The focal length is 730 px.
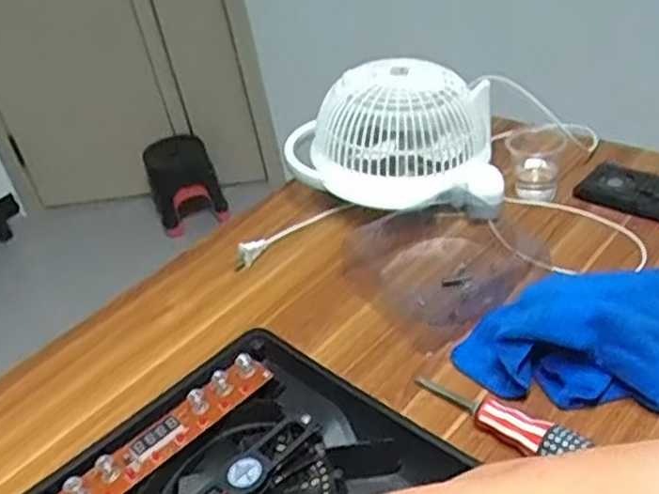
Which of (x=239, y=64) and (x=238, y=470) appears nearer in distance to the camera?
(x=238, y=470)

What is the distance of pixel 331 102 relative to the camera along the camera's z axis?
3.188ft

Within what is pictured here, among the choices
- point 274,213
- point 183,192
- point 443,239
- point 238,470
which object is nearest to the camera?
point 238,470

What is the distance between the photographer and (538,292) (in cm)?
64.4

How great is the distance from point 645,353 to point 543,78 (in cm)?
37.5

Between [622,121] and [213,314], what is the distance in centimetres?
53.1

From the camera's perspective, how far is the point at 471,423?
611 millimetres

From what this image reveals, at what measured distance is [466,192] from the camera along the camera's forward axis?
0.855 metres

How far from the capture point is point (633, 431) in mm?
585

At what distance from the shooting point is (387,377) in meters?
0.683

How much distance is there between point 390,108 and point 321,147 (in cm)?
11.6

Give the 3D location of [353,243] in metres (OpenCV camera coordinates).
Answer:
(0.027, -0.004, 0.834)

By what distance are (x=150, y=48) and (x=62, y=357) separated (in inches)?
84.57

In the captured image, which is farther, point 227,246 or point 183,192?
point 183,192

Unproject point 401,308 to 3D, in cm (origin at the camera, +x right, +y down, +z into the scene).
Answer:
(7.5, 6.4, 75.1)

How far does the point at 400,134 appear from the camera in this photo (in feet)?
2.891

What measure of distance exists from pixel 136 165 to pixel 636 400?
254.7 centimetres

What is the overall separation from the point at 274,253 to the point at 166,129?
207.5 cm

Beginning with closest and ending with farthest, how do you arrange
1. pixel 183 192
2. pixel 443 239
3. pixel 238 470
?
pixel 238 470
pixel 443 239
pixel 183 192

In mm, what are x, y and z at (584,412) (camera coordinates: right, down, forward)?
(214, 140, 600)

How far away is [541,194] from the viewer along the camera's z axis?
0.920m

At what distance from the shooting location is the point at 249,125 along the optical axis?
2.854 metres

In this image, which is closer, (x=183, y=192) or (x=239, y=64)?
(x=183, y=192)
